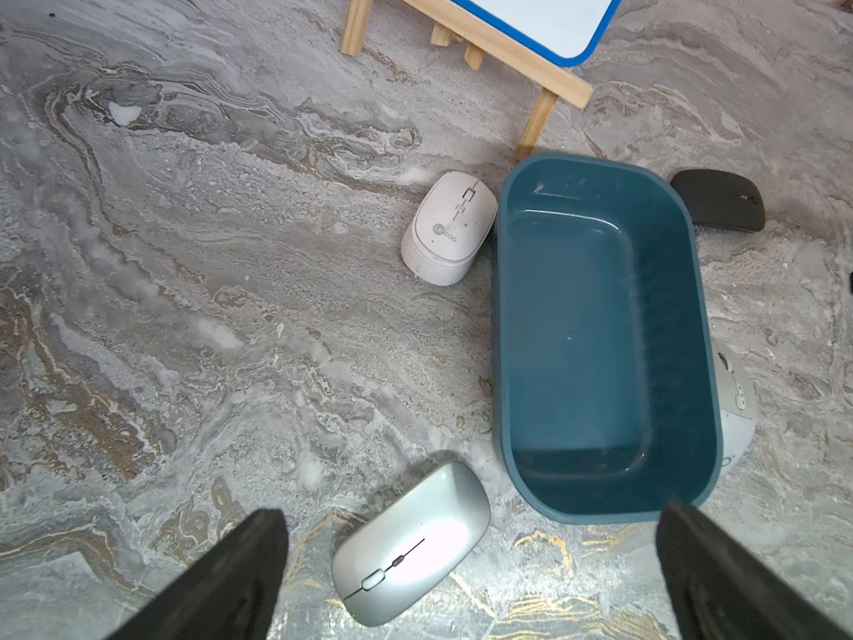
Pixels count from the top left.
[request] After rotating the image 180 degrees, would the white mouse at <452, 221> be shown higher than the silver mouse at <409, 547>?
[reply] no
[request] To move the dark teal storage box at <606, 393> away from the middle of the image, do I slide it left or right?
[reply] right
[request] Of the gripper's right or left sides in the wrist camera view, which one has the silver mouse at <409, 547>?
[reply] left
